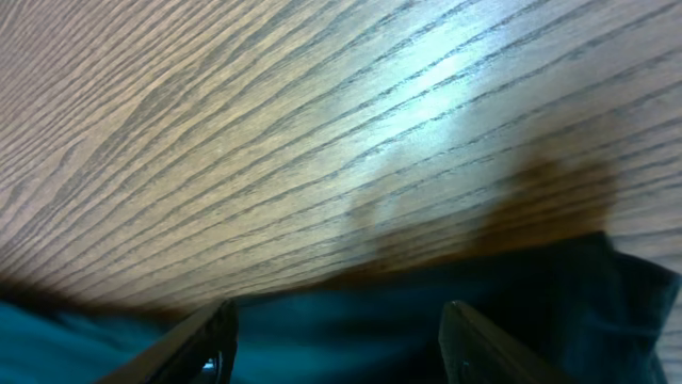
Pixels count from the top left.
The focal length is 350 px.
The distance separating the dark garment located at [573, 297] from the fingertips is 3.4 inches.
